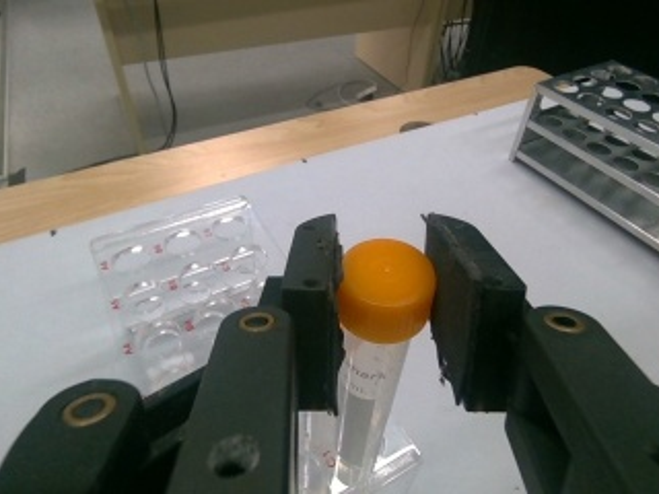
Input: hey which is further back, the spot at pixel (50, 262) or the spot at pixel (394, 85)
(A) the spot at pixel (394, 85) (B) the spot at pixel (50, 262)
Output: A
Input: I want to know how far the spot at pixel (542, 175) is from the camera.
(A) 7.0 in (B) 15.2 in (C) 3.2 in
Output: B
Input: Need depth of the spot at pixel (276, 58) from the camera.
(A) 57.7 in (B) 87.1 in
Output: B
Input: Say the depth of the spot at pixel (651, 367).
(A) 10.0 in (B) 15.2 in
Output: A
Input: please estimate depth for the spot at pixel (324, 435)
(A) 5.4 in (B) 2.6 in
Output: A
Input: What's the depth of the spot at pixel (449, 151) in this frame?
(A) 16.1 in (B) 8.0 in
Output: A
